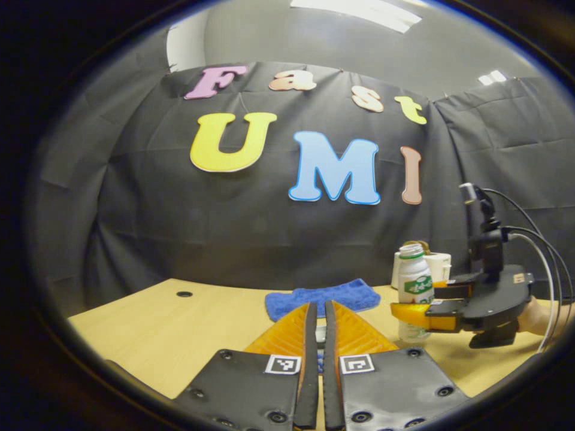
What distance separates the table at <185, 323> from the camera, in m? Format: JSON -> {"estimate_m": 0.349}
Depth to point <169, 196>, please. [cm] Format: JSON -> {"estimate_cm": 66.3}
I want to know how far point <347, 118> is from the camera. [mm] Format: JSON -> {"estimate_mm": 755}
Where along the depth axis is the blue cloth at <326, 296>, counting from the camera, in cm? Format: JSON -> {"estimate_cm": 53.0}
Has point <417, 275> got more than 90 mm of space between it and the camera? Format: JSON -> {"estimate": true}
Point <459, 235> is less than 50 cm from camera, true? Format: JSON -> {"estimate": false}
